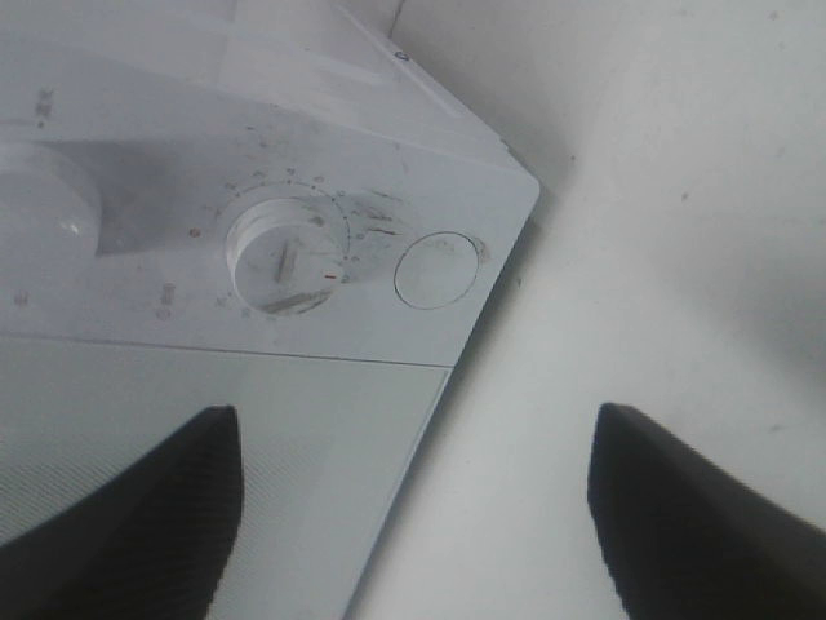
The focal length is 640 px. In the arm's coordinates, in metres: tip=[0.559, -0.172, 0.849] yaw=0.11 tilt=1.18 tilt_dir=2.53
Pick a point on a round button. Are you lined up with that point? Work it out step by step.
Round button: at (438, 270)
Where the gripper would land if it went straight down: (768, 461)
Gap right in the picture: about -0.093 m
Gap up in the picture: about 0.072 m
Picture right, in the arm's axes = (cos(yaw), sin(yaw)) = (cos(0.11), sin(0.11)) = (0.994, 0.110)
Picture up, in the arm's axes = (-sin(yaw), cos(yaw)) = (-0.110, 0.994)
Move = gap right * picture right + gap up * picture up = -0.093 * (0.994, 0.110) + 0.072 * (-0.110, 0.994) = (-0.100, 0.061) m
Goal = tip + move = (0.559, -0.172) + (-0.100, 0.061) = (0.459, -0.111) m
Length of the move = sqrt((-0.100)^2 + 0.061^2) = 0.117 m
Lined up (within 0.02 m)? 0.117 >= 0.02, so no
